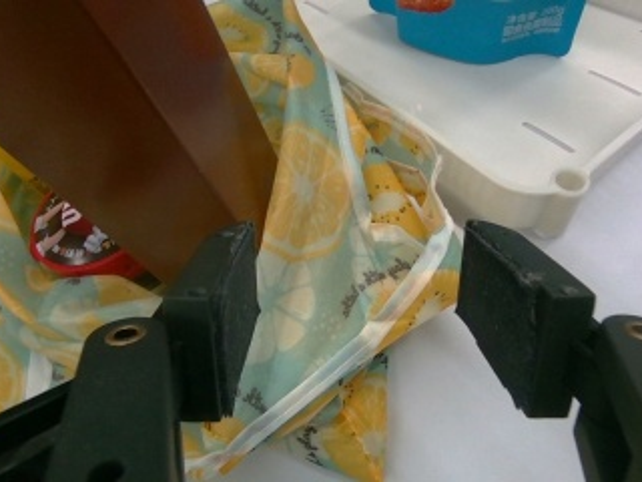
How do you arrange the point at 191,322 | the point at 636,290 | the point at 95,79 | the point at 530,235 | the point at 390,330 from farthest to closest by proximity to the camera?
the point at 530,235, the point at 636,290, the point at 390,330, the point at 95,79, the point at 191,322

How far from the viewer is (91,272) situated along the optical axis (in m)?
0.177

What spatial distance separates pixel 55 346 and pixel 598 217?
0.256 meters

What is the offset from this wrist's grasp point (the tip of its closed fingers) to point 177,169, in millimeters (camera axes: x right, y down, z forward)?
(-51, -28, 8)

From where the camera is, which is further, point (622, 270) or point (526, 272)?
point (622, 270)

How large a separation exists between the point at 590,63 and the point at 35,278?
335mm

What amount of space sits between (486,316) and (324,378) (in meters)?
0.070

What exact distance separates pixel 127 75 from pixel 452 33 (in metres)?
0.255

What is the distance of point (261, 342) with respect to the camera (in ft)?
0.495

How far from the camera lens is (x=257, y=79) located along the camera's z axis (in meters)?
0.230

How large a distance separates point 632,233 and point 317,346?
0.564 ft

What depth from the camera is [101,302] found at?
167 millimetres

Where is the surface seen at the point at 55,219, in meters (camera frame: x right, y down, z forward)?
(-0.117, -0.009, 0.193)

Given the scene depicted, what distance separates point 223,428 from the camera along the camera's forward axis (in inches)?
5.59

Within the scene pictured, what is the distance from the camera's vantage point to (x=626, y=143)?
0.677 feet

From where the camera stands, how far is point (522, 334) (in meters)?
0.078

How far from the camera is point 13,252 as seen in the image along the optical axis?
0.186 meters

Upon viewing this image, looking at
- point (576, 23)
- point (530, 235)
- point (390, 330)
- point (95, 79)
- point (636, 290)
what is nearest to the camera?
point (95, 79)

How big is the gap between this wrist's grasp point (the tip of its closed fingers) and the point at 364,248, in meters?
0.066

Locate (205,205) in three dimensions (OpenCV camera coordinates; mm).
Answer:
(-35, -11, 134)

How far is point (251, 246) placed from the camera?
0.105 m

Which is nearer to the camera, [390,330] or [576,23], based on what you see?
[390,330]

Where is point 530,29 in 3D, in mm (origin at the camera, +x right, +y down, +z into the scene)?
(135, -136, 274)

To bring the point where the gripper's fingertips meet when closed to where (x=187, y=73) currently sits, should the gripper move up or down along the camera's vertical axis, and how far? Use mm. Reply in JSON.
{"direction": "up", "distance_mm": 54}

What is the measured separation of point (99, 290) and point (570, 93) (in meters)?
0.282

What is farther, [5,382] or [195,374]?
[5,382]

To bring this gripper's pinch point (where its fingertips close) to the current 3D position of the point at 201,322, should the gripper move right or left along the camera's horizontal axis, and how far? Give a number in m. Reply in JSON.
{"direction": "left", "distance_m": 0.032}
